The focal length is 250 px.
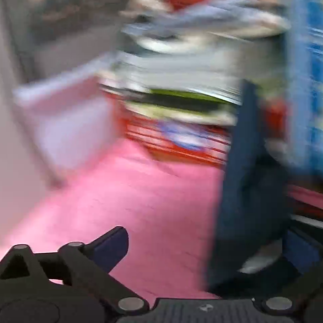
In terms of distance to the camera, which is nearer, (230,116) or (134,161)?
(230,116)

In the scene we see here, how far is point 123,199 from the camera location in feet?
1.440

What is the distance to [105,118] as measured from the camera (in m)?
0.547

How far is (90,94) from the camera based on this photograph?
0.507m

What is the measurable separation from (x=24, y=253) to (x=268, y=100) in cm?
30.1

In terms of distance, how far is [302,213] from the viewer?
29.7 centimetres

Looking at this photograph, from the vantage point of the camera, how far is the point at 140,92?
45.2cm

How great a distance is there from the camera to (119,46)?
0.533 metres

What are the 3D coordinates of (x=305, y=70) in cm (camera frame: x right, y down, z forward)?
(18.2, -12.2, 27.3)

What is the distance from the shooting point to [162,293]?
27.2cm

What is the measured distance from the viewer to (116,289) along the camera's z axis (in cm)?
6.3

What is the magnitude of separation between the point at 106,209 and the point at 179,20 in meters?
0.328

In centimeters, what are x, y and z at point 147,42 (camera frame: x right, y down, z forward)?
(-3.1, -20.4, 40.1)

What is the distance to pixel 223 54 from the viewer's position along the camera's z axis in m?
0.272

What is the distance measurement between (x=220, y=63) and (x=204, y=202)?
8.14 inches

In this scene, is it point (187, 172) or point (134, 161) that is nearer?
point (187, 172)

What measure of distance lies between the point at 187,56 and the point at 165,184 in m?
0.220

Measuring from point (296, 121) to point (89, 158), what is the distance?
41.5 cm

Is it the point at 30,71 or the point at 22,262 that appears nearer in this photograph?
the point at 22,262

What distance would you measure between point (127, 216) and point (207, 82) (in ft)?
0.786

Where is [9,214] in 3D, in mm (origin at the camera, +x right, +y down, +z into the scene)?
(-305, 98, 427)

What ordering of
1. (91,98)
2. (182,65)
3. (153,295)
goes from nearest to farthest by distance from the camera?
(153,295)
(182,65)
(91,98)

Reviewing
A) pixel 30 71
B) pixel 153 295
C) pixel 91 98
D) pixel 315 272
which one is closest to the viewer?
pixel 315 272
